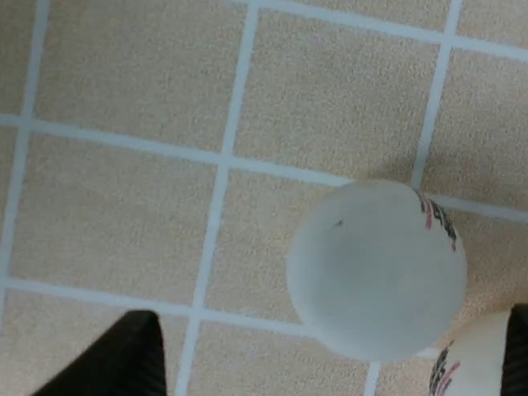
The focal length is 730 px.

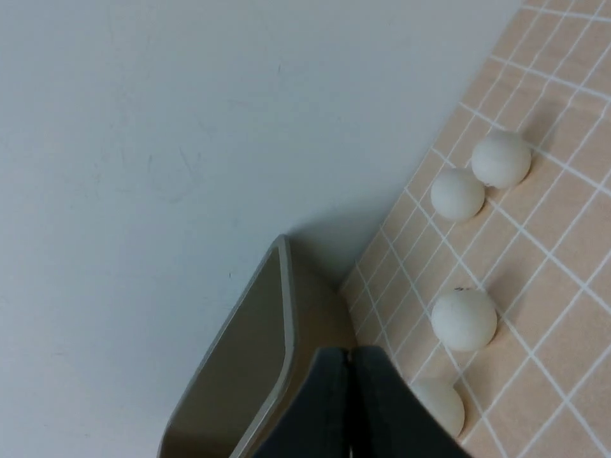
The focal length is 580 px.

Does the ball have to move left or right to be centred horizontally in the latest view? left
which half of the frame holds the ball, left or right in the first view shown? right
